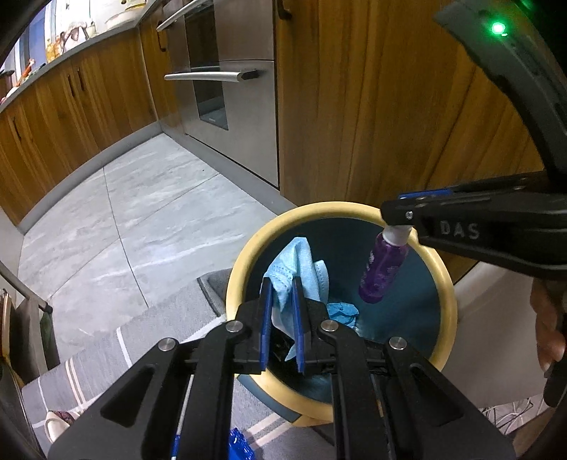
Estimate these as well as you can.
distance from camera to point (374, 180)? Reply in plain English.
Answer: The camera sees point (374, 180) at a depth of 32 cm.
What's the camera's distance to the crumpled fabric face mask @ (296, 269)? Reply in plain English.
Answer: The camera's distance to the crumpled fabric face mask @ (296, 269) comes out to 12 cm.
Which one is less deep in the scene, the tiled floor @ (142, 205) or point (122, 147)? Reply in plain English.
Answer: Depth-wise, of the tiled floor @ (142, 205) and point (122, 147), the nearer is the tiled floor @ (142, 205).
Distance of the small plastic bottle @ (381, 271) from the lens? Reply in plain English.
Answer: Looking through the camera, the small plastic bottle @ (381, 271) is about 17 cm away.
Distance from the round trash bin @ (447, 283) to the small plastic bottle @ (381, 271)? Reply in plain English.
Answer: The straight-line distance between the small plastic bottle @ (381, 271) and the round trash bin @ (447, 283) is 12 cm.
depth of the round trash bin @ (447, 283)
Reply in plain English.
Answer: Seen from the camera, the round trash bin @ (447, 283) lies at a depth of 20 cm.
